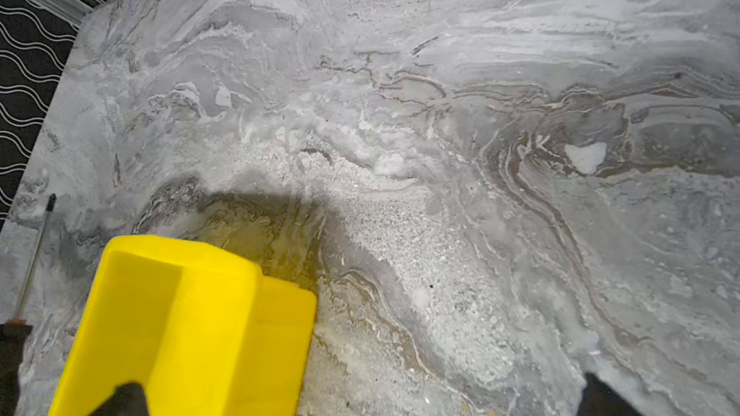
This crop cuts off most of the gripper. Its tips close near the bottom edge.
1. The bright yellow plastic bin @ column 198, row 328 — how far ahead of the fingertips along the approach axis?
It's 8.1 in.
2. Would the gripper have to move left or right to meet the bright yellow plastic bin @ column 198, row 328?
My answer: left.
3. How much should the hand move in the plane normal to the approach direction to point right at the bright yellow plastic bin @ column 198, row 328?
You'd move 5.4 in to the left and 7.6 in down.
